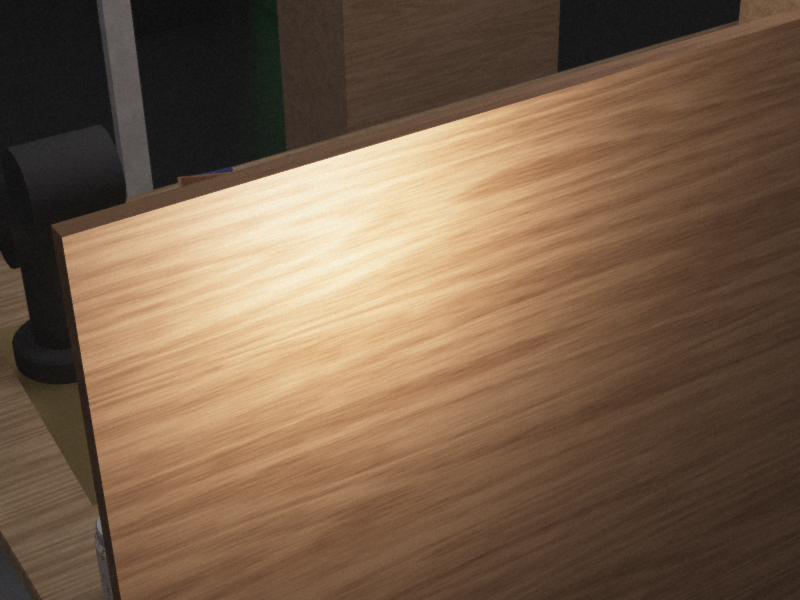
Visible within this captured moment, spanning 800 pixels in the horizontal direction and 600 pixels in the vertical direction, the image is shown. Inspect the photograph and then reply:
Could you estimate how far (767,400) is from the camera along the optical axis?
58.56 inches

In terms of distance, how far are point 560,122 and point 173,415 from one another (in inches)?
14.68

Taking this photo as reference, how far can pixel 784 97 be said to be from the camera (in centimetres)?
129.3

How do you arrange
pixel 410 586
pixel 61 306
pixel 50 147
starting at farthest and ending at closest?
pixel 61 306 > pixel 50 147 > pixel 410 586

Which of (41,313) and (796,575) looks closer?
(796,575)

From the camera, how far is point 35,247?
1719mm

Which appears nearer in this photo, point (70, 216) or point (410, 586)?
point (410, 586)

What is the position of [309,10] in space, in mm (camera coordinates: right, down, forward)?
(-188, -600, 3100)

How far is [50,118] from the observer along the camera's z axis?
4.221 m

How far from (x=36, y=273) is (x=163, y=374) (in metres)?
0.746

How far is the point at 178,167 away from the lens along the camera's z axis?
3.950 metres

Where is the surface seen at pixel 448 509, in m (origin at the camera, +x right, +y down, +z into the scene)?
(0.042, 0.182, 1.301)

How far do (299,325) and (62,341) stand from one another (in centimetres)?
77.4

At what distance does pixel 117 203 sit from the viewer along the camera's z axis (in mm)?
1631

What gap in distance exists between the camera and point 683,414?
142.3 centimetres

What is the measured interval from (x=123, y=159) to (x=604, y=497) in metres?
2.007

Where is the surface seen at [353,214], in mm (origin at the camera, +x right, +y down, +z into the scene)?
(-34, -63, 1094)

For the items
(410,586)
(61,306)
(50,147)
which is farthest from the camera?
(61,306)

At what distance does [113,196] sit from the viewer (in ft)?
5.314

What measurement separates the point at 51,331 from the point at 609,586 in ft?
2.449

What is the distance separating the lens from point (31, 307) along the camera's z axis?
1.797 m

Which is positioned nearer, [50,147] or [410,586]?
[410,586]

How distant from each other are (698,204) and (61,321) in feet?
2.757
